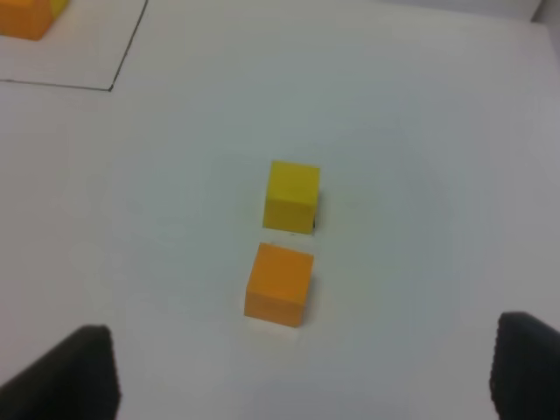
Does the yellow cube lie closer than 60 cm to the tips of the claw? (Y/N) Y
